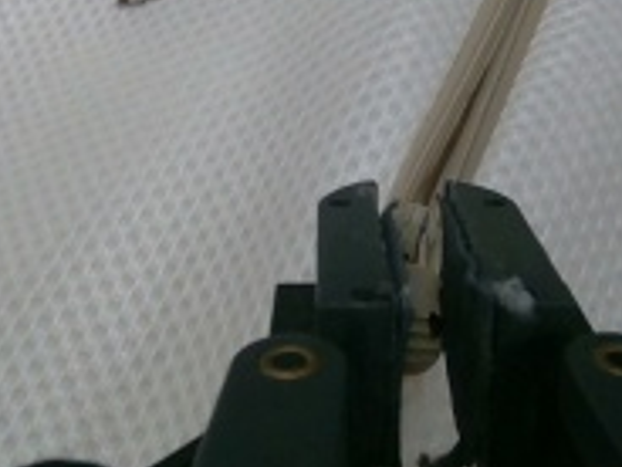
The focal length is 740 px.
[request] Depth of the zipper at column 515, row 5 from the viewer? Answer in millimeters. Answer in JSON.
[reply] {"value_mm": 183}
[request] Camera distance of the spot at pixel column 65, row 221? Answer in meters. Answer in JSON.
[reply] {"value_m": 0.157}
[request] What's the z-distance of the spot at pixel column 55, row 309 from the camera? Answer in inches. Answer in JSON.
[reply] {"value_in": 5.8}
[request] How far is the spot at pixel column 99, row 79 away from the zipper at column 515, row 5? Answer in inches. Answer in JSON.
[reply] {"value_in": 4.1}
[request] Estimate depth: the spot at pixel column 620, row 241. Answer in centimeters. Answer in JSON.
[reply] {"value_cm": 15.7}
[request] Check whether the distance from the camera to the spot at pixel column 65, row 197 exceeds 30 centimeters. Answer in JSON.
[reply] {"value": false}
